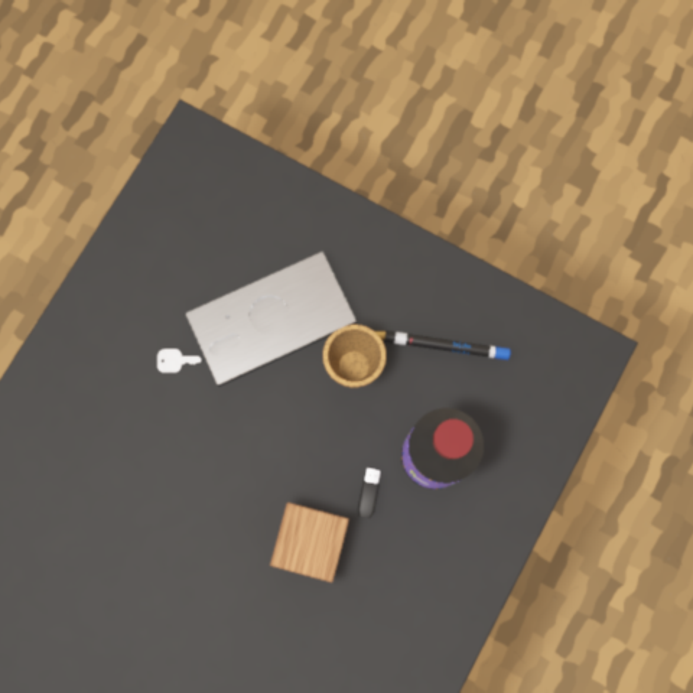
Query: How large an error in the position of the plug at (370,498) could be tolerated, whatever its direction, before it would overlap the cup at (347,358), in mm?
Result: 77 mm
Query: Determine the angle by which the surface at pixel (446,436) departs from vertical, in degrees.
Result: 90 deg
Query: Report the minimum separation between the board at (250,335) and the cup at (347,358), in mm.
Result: 16 mm
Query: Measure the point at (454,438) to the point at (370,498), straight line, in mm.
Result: 175 mm
